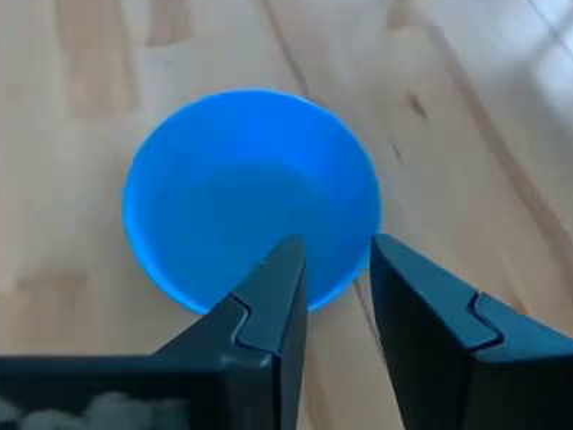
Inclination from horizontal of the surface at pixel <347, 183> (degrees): 71
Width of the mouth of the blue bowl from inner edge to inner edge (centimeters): 11.1
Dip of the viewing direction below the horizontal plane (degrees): 66
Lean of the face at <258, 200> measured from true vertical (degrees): 88
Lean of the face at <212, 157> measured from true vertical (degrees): 25
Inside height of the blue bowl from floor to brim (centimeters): 4.4
